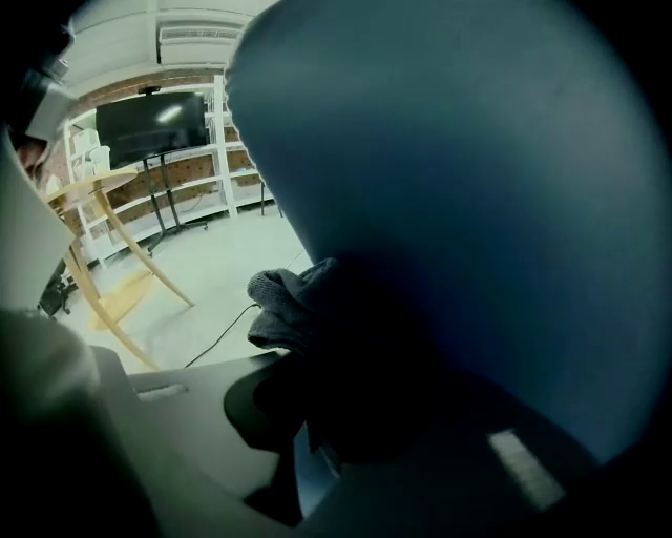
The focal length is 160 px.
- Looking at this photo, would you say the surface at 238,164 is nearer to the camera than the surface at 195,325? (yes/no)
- No.
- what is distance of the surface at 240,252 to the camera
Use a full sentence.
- The depth of the surface at 240,252 is 46.6 inches.
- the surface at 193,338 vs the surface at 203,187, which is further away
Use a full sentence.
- Comparing the surface at 193,338 with the surface at 203,187, the object at greater depth is the surface at 203,187.
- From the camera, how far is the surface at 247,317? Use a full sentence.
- From where the picture was taken, the surface at 247,317 is about 26.3 inches away.
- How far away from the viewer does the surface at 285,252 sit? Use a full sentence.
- The depth of the surface at 285,252 is 46.8 inches.
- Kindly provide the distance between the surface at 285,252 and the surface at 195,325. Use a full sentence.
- The surface at 195,325 lies at a distance from the surface at 285,252 of about 30.1 inches.
